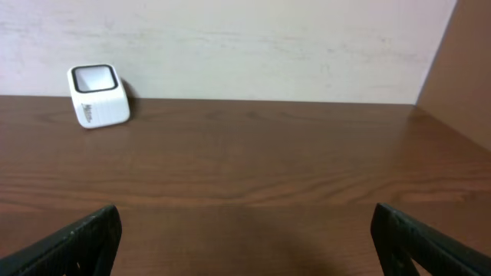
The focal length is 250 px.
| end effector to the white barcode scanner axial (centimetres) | 35.6 |
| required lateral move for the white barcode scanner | left |
